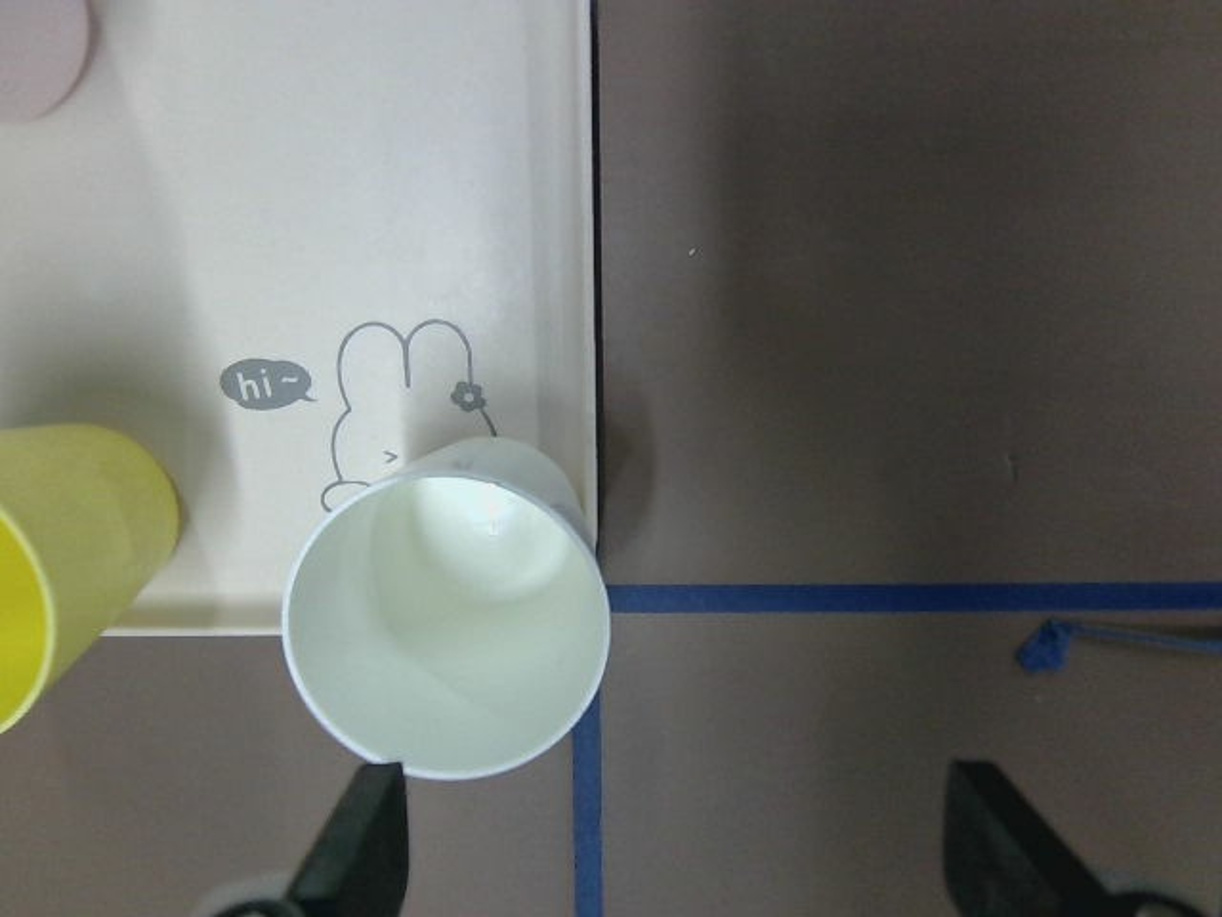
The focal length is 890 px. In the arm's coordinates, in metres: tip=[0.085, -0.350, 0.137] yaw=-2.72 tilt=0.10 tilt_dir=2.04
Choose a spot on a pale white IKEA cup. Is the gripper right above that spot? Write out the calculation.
Pale white IKEA cup: pixel (447, 621)
Spot straight below the gripper: (653, 550)
Offset right in the image ≈ -0.066 m
Offset up in the image ≈ -0.017 m
Image right, in the arm's axes = (cos(yaw), sin(yaw)) = (cos(-2.72), sin(-2.72)) = (-0.912, -0.409)
Image up, in the arm's axes = (-sin(yaw), cos(yaw)) = (0.409, -0.912)
Move = offset right · image right + offset up · image up = -0.066 · (-0.912, -0.409) + (-0.017) · (0.409, -0.912) = (0.053, 0.042) m
New position = tip + move = (0.085, -0.350) + (0.053, 0.042) = (0.138, -0.308) m
Distance to move = √(0.053² + 0.042²) = 0.068 m
Lined up (within 0.02 m)? 0.068 ≥ 0.02, so no
